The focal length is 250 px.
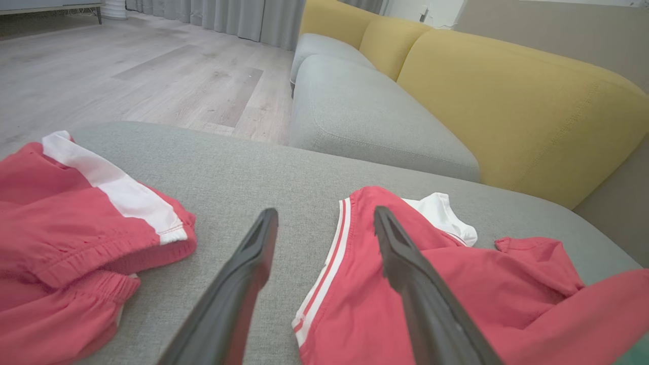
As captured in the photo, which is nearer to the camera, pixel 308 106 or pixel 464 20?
pixel 308 106

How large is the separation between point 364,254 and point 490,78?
0.92 m

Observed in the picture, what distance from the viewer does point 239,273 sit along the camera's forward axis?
72 mm

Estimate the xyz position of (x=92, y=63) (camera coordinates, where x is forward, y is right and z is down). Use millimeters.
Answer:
(1386, -1369, -767)

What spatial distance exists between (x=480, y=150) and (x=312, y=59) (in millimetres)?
987

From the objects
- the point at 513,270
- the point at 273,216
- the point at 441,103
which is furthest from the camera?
the point at 441,103

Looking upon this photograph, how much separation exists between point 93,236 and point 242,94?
163.4cm

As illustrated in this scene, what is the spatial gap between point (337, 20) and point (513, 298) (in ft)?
9.37

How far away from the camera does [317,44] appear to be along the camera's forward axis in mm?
1829

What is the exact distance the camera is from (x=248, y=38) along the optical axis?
10.592ft

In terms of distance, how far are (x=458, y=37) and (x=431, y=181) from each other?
1031mm

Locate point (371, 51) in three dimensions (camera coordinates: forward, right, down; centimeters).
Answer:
(209.2, 40.6, -120.7)

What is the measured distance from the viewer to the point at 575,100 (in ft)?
1.93

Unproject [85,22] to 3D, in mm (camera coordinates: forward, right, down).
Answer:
(2018, -2088, -1503)

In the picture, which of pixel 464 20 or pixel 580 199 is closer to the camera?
pixel 580 199

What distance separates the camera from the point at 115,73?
135.7cm

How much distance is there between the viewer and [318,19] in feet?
8.00

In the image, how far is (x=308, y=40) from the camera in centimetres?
195.9

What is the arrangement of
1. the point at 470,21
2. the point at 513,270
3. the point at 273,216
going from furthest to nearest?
the point at 470,21
the point at 513,270
the point at 273,216

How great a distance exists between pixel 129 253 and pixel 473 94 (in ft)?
3.56

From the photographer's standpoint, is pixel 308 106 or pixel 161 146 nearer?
pixel 161 146

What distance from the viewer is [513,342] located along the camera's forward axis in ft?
0.68

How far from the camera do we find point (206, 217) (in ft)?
0.83
